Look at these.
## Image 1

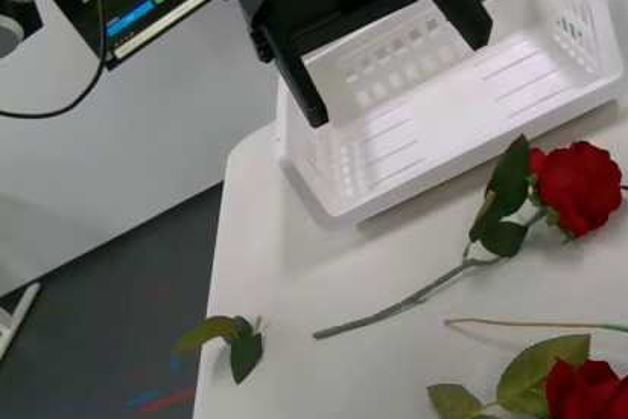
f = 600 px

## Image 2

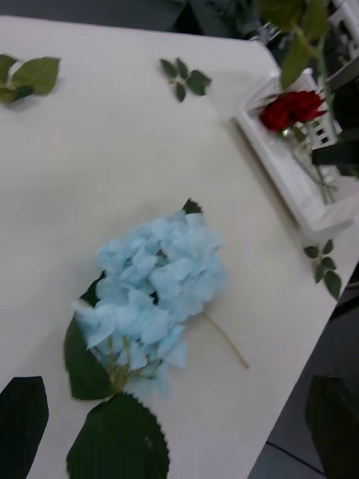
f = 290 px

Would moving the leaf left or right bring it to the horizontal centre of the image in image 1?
Left.

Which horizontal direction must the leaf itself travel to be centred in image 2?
Right.

